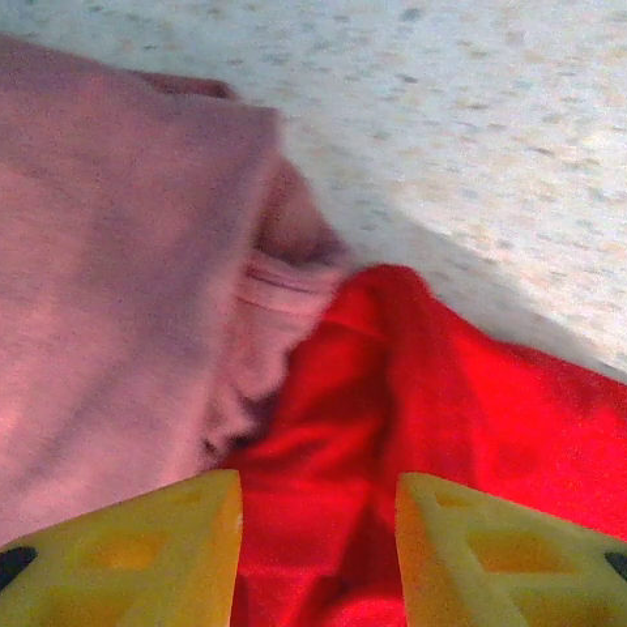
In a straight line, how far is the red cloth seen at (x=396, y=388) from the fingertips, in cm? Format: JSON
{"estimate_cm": 4.2}

